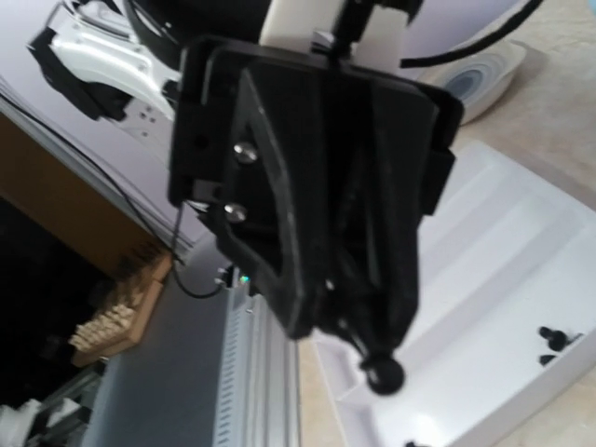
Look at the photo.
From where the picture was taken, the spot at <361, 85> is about 14.2 cm away.
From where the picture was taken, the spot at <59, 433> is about 76.5 cm away.
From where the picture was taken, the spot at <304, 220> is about 10.3 cm away.
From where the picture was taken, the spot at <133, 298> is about 91.8 cm away.
